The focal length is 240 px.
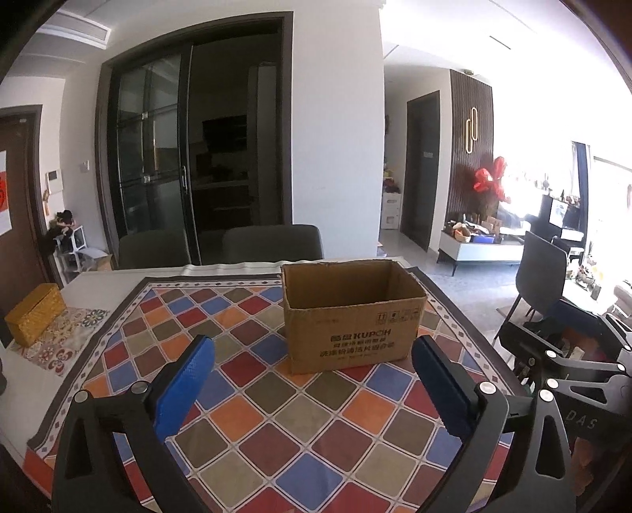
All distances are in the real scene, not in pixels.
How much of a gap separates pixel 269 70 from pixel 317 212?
109.7 cm

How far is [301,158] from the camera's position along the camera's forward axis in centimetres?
139.1

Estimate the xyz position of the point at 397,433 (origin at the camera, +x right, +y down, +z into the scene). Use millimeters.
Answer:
(126, 249, 287)

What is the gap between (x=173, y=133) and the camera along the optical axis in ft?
4.317

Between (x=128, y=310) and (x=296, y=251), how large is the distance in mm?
608

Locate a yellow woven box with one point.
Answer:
(36,312)

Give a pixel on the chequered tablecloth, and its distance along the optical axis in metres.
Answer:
(277,414), 0.328 metres

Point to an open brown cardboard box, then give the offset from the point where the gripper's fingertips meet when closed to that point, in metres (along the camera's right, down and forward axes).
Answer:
(352, 332), offset (0.061, 0.065, 0.237)

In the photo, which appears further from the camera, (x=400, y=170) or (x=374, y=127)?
(x=400, y=170)

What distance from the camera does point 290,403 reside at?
34.8 cm

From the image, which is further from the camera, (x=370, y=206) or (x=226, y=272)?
(x=370, y=206)

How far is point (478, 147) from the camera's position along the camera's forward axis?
2029 mm

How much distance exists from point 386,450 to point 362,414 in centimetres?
7.5

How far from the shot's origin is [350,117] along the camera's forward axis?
51.30 inches

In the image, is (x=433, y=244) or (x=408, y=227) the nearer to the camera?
(x=433, y=244)

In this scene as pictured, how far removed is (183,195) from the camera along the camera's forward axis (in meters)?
1.489

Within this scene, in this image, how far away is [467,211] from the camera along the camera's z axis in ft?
7.801

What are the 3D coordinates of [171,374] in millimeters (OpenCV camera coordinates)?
(-56, 42, 78)

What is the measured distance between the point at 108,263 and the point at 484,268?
391.1cm

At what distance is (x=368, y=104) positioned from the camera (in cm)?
126.7
